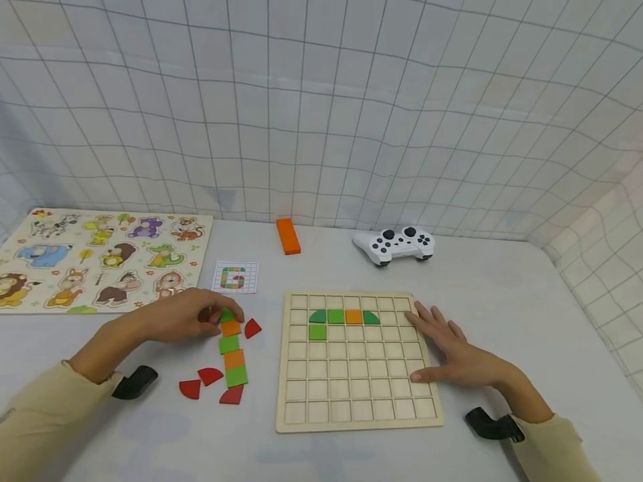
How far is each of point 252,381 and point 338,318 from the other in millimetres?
157

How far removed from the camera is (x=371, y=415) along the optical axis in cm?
41.9

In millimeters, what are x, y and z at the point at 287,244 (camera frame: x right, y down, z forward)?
(-62, 7, 600)

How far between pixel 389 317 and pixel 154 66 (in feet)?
1.669

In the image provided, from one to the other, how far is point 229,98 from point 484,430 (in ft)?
1.941

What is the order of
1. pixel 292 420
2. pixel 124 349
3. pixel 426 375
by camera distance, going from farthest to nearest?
1. pixel 426 375
2. pixel 292 420
3. pixel 124 349

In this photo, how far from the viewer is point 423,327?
50.4 cm

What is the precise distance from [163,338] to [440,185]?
0.511 meters

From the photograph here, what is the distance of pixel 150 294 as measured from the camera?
0.505 meters

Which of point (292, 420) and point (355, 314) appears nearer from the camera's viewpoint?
point (292, 420)

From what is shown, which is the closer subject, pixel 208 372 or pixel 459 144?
pixel 208 372

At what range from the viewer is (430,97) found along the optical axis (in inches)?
17.79

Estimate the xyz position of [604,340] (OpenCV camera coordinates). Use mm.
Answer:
(504, 196, 535)

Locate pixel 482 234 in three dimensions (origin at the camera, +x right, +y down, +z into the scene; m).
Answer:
(0.357, -0.015, 0.687)

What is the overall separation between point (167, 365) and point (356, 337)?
26.3 cm

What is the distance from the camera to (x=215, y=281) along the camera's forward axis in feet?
1.764

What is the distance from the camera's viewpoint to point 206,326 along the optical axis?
43.9cm

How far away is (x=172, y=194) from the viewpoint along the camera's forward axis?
59.3cm

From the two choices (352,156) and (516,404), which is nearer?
(516,404)

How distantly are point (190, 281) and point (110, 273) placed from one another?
11.8 cm

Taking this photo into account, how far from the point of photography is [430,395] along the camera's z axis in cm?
44.2

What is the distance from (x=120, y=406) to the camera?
39.6 cm

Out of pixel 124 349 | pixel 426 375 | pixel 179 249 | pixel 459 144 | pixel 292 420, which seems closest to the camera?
pixel 124 349
